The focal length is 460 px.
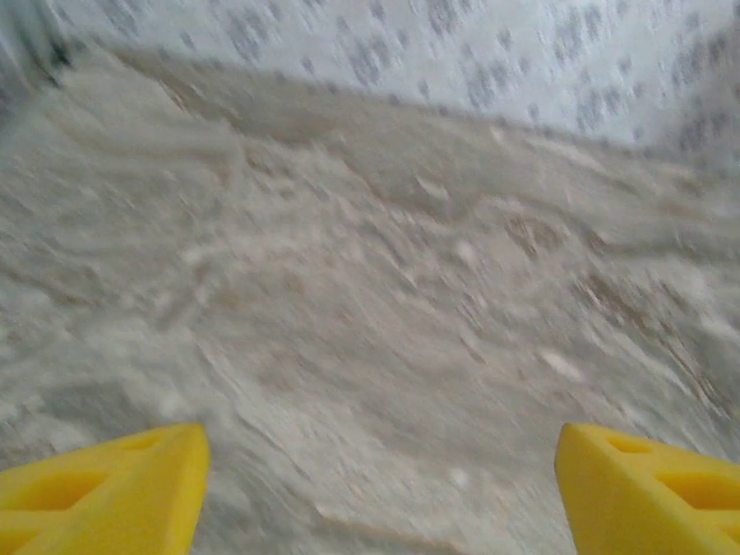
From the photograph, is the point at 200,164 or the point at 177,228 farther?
the point at 200,164

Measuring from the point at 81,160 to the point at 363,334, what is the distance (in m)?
0.262

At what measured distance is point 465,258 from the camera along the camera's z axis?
363mm

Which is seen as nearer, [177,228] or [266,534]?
[266,534]

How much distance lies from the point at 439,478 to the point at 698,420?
19.9 cm

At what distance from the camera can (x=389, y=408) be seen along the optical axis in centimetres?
28.8

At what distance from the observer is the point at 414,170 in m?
0.408

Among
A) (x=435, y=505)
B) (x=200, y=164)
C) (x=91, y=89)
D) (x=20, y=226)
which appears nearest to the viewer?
(x=435, y=505)

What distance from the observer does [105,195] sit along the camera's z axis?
13.36 inches

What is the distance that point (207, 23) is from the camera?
0.415 metres

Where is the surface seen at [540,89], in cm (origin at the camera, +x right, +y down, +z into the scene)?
(16.0, -18.4, 43.9)

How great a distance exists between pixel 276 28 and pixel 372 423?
0.357m

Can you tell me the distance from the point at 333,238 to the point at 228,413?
149 millimetres

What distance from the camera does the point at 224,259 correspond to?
326 mm

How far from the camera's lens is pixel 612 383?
0.324 m

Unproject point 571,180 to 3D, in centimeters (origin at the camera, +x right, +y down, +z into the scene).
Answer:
(18.9, -9.4, 43.6)

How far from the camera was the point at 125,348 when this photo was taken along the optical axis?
0.280 m

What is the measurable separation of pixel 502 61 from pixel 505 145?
7.6 centimetres

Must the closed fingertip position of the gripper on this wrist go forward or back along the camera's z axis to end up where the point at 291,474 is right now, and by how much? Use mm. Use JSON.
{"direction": "forward", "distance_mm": 165}

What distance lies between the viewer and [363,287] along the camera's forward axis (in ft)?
1.094

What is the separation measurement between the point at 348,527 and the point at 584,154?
1.341 ft

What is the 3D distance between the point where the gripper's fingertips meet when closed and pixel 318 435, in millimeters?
192

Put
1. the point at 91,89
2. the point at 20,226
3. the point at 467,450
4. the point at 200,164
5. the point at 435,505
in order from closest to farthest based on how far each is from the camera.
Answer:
1. the point at 435,505
2. the point at 467,450
3. the point at 20,226
4. the point at 200,164
5. the point at 91,89

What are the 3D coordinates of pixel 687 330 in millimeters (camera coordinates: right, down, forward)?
(251, 42, 362)

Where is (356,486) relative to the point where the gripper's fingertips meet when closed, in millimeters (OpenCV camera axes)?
(-12, 85, 167)

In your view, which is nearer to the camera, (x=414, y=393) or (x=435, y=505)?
(x=435, y=505)

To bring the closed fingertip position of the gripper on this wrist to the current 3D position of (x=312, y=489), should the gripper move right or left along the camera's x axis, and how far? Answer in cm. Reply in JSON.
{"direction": "left", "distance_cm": 3.7}
